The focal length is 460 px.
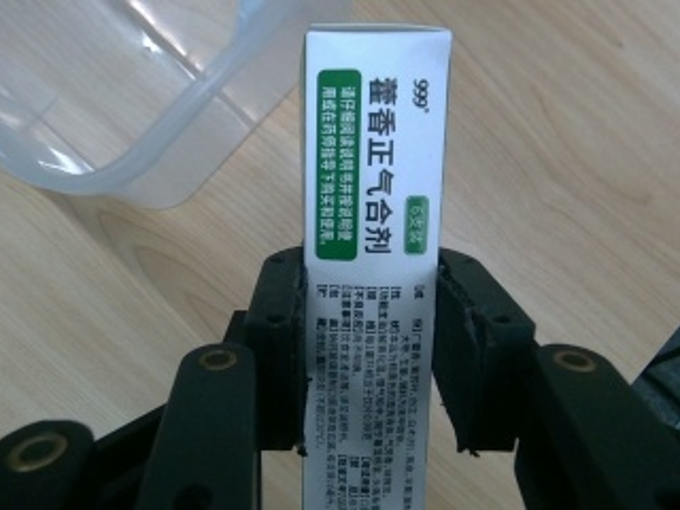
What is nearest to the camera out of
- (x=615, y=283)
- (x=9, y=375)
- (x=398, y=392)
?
(x=398, y=392)

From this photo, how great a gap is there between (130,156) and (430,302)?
0.413 feet

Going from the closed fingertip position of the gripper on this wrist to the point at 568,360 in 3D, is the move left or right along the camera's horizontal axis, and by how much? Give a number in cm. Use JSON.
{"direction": "right", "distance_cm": 3.0}

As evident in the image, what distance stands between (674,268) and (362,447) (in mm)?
267

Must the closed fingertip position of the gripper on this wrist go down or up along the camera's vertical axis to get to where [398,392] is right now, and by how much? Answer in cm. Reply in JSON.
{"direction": "down", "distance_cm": 2.3}

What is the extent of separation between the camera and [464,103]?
0.896 ft

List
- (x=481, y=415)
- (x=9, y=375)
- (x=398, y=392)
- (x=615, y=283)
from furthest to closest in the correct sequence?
1. (x=615, y=283)
2. (x=9, y=375)
3. (x=398, y=392)
4. (x=481, y=415)

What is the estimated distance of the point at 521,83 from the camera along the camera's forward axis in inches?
10.89

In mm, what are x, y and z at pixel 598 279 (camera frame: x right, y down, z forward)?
(152, 14, 276)

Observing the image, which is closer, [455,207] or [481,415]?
[481,415]

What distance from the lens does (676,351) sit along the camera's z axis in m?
0.927

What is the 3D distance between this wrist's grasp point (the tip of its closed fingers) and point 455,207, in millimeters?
173

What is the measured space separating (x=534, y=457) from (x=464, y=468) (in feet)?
0.726

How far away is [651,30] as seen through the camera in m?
0.285

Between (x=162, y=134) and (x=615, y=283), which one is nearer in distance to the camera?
(x=162, y=134)

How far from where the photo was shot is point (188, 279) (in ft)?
0.842

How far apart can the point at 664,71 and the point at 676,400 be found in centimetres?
90.0

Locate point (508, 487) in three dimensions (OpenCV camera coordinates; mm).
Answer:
(97, 134, 268)

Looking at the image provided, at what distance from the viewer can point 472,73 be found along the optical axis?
274 millimetres

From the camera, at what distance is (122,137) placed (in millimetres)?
255

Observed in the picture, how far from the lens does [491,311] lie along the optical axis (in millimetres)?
78

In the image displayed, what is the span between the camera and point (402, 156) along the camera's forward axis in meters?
0.092

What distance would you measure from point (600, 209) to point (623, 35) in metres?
0.108

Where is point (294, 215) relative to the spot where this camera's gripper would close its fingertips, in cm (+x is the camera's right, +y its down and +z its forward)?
(-3.1, -2.9, 15.0)

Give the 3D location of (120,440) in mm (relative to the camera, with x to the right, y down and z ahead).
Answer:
(-30, 26, 62)
